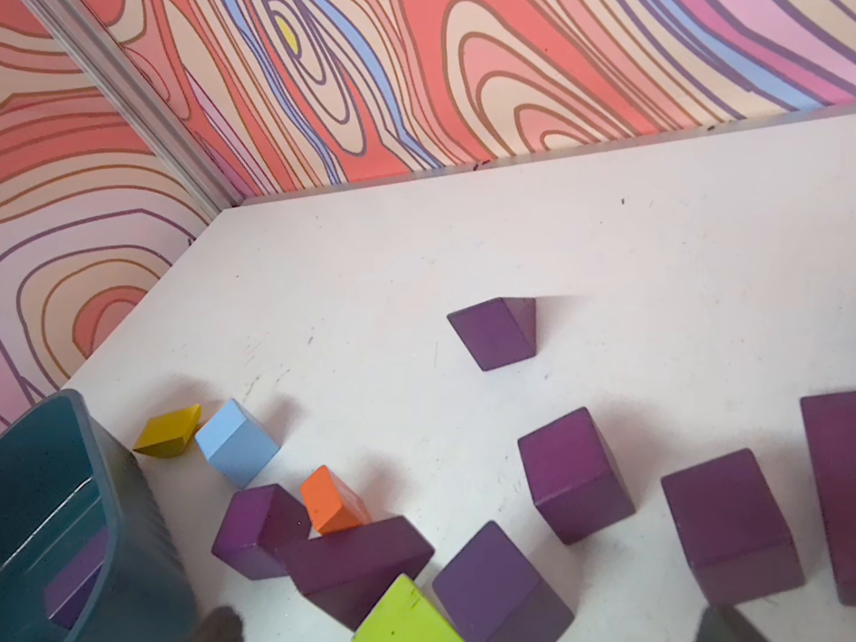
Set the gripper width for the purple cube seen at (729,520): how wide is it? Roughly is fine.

approximately 0.03 m

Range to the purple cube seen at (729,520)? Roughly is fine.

approximately 0.17 m

